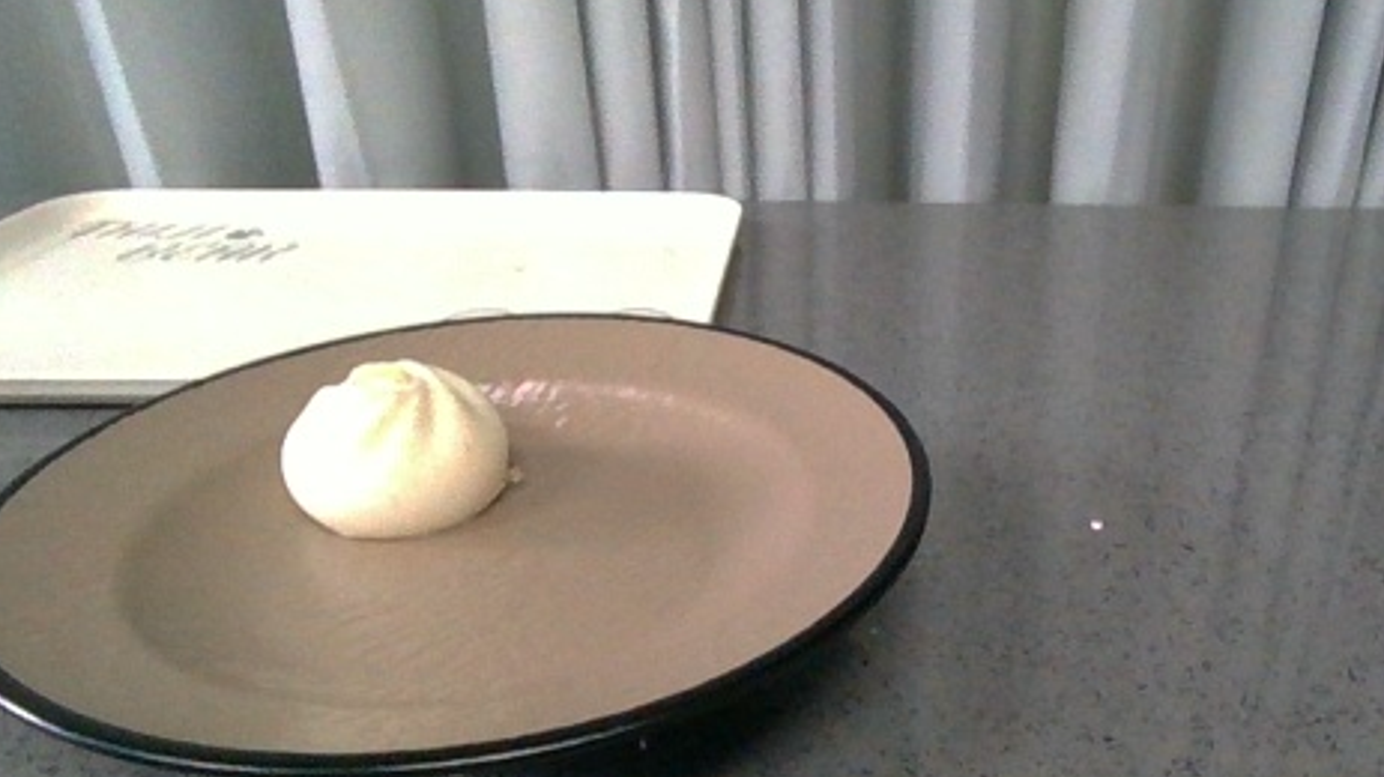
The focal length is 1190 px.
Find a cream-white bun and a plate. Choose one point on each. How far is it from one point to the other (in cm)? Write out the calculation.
Cream-white bun: pixel (393, 452), depth ≈ 30.4 cm
Plate: pixel (718, 497), depth ≈ 33.4 cm
Offset in the image plane ≈ 8.1 cm
Depth offset = 33.4 − 30.4 = 3.0 cm
Total distance = √(offset in the image plane² + depth offset²) = √(8.1² + 3.0²) = 8.6 cm
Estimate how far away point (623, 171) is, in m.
0.71
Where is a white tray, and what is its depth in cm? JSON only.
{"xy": [100, 294], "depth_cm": 55.8}
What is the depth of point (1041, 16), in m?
0.70
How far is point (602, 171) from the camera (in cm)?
71.8
